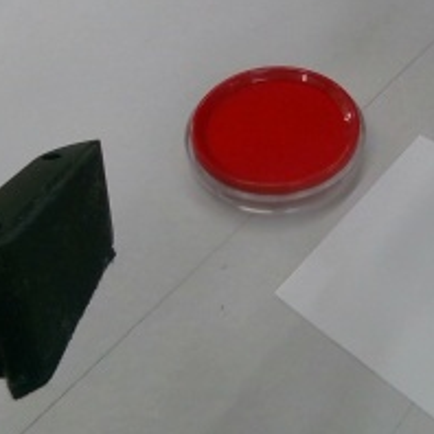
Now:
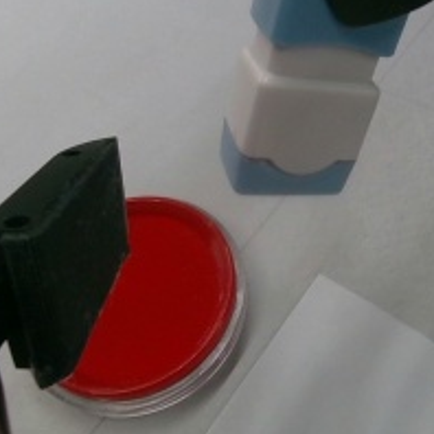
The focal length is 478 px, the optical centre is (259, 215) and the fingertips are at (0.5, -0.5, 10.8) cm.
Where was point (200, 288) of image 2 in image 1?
[320, 132]
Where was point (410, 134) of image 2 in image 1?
out of view
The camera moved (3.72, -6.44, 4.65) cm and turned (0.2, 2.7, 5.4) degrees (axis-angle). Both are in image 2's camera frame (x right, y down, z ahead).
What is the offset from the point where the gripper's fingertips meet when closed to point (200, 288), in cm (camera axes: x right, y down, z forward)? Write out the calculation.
In image 1: (320, 132)
Lens distortion: small
Without the rotation = (320, 132) rotated by (-0.2, -2.7, -5.4) degrees = (289, 130)
Shift in y = 130 - 288 = -158 px
Pixels from centre = 130 - 215 = -85 px
Depth = (focal length * move down - pixels from centre * move ahead) / shift = (478 * (-6.44) - (-85) * 4.65) / (-158) = (-3078.32 - (-395.25)) / (-158) = -2683.07 / (-158) = 17.0 cm
Right of the camera = (x - centre x) * depth / focal length = (200 - 259) * 17.0 / 478 = -2.1 cm
Down from the camera = (y - centre y) * depth / focal length = (288 - 215) * 17.0 / 478 = 2.6 cm
Offset = (right, down, depth) - fingertips = (-2.1, 2.6, 17.0) - (0.5, -0.5, 10.8) = (-2.6, 3.1, 6.2) cm
Is that point where the fingertips would close? no
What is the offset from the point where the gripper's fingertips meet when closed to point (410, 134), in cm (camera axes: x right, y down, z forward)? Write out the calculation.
In image 1: out of view, so can't triangulate
Estimated depth: about 21.3 cm
Right of the camera = (x - centre x) * depth / focal length = (410 - 259) * 21.3 / 478 = 6.7 cm
Down from the camera = (y - centre y) * depth / focal length = (134 - 215) * 21.3 / 478 = -3.6 cm
Offset = (right, down, depth) - fingertips = (6.7, -3.6, 21.3) - (0.5, -0.5, 10.8) = (6.2, -3.1, 10.5) cm
Is that point where the fingertips would close? no
